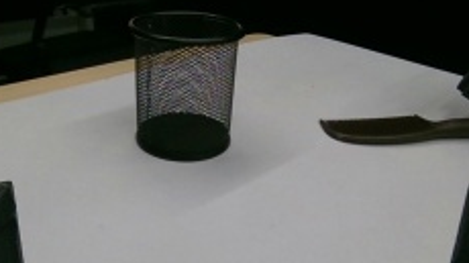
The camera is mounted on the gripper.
Q1. Length of the cup at pixel 176,107 (longest side)?
A1. Roughly 0.126 meters

Q2. Compared to 0.2 meters, is the cup at pixel 176,107 wider? (yes/no)
A2. No

Q3. Checking: how far is the cup at pixel 176,107 from my camera right now?
A3. Roughly 0.337 meters

